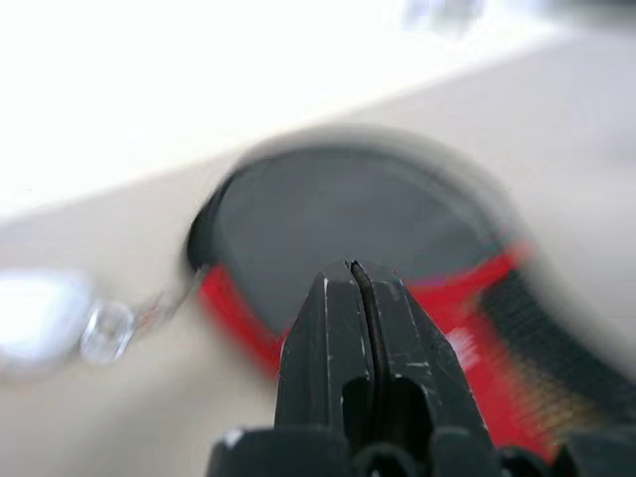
further back: the point at <596, 452> or the point at <413, 319> = The point at <413, 319>
the point at <397, 369> camera range = 6.1 centimeters
camera range to the point at <290, 381> = 6.5 centimeters
depth at the point at <374, 326> = 6.8 centimeters
the point at <382, 395> range from camera = 6.2 centimeters
the point at <382, 395> to the point at <458, 453> straight line = 1.4 centimeters
viewer distance to the point at <458, 453> = 5.2 centimeters
d(the point at <290, 381>, the point at <596, 452>) = 4.4 centimeters
